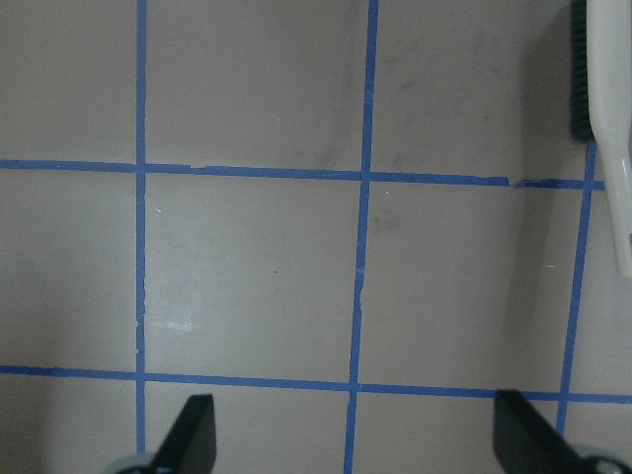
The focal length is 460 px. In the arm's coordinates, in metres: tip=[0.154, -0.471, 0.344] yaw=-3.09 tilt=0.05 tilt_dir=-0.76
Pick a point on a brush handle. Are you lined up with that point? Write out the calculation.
Brush handle: pixel (608, 17)
Going straight down, the gripper lands at: (341, 271)
Offset right in the image ~ 0.248 m
Offset up in the image ~ 0.242 m
Image right, in the arm's axes = (cos(yaw), sin(yaw)) = (cos(-3.09), sin(-3.09)) = (-0.999, -0.052)
Image up, in the arm's axes = (-sin(yaw), cos(yaw)) = (0.052, -0.999)
Move = offset right * image right + offset up * image up = 0.248 * (-0.999, -0.052) + 0.242 * (0.052, -0.999) = (-0.235, -0.255) m
Goal = tip + move = (0.154, -0.471) + (-0.235, -0.255) = (-0.081, -0.726) m
Distance to move = sqrt((-0.235)**2 + (-0.255)**2) = 0.347 m
Lined up (within 0.02 m)? 0.347 >= 0.02, so no
